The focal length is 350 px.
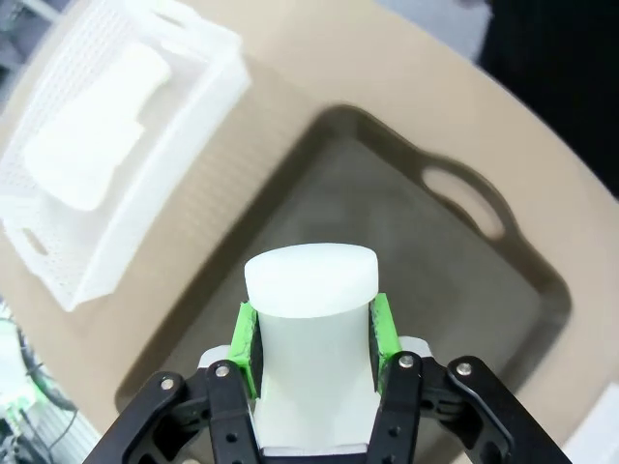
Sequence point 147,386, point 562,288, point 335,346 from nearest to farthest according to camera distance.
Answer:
1. point 147,386
2. point 335,346
3. point 562,288

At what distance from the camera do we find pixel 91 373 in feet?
1.11

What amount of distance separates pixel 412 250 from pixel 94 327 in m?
0.35

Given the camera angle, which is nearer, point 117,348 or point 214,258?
point 214,258

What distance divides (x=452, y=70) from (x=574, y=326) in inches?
11.08

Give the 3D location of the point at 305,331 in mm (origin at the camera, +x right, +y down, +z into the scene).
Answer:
(-2, 32, 123)

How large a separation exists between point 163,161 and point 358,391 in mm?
233

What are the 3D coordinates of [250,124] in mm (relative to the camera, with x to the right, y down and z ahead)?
(-58, -112, 319)

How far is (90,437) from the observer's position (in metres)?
0.49

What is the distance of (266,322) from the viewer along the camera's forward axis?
130 millimetres

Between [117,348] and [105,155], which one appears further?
[117,348]

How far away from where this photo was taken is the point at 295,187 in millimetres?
305

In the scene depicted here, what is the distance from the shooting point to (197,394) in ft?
0.32

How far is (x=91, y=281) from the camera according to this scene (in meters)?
0.27

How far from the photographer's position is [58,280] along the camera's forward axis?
0.28 meters

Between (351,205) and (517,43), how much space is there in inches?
10.27

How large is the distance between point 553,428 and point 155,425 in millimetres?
379

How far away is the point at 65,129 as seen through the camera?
0.26 meters

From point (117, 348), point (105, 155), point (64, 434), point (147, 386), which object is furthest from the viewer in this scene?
point (64, 434)

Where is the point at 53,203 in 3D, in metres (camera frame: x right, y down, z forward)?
(-0.318, -0.047, 0.352)

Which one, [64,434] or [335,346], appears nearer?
[335,346]

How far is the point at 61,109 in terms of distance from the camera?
0.31 metres

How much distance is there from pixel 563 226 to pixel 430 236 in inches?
5.56
